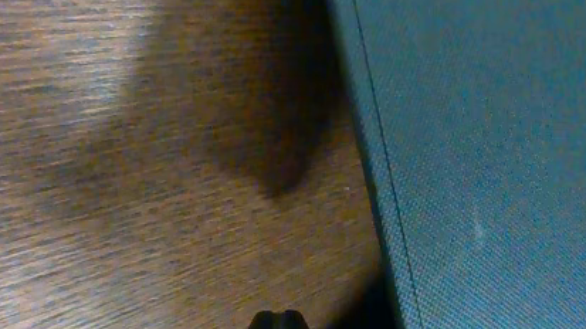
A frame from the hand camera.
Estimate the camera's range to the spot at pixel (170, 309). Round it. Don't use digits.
eleven centimetres
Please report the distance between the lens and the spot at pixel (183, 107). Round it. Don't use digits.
nine centimetres
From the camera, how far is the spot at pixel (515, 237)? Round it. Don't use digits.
ten centimetres
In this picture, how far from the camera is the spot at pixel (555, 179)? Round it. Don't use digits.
eleven centimetres
